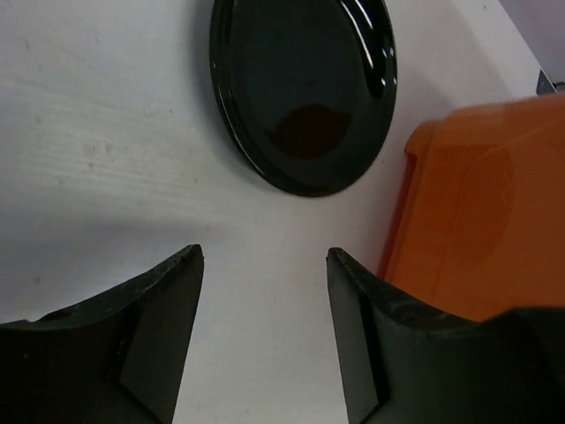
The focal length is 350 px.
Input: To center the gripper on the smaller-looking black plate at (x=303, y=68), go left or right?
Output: right
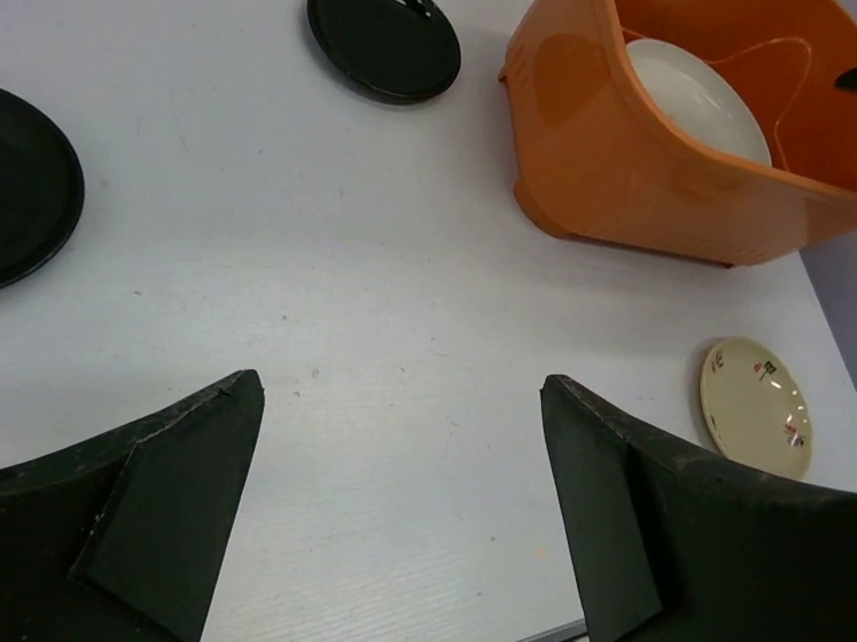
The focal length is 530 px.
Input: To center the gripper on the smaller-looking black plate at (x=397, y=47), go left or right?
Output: left
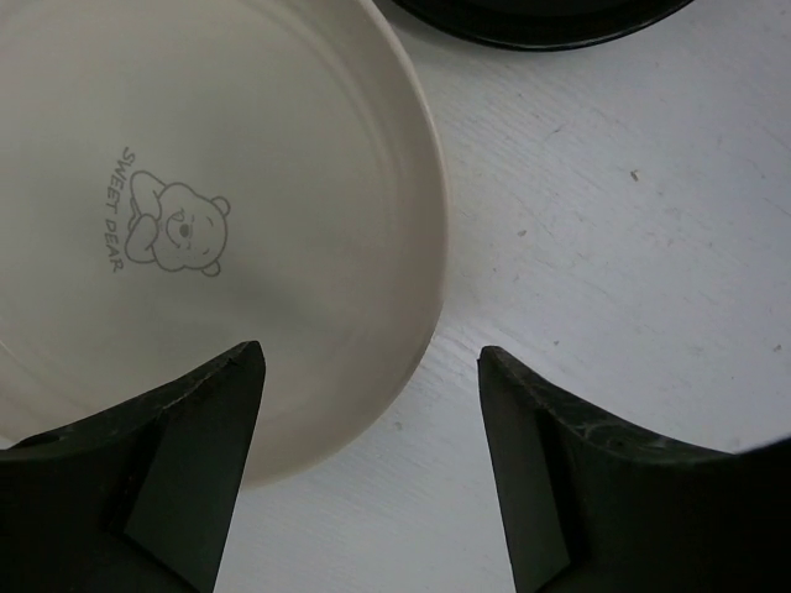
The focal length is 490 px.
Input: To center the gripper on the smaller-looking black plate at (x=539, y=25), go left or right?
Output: right
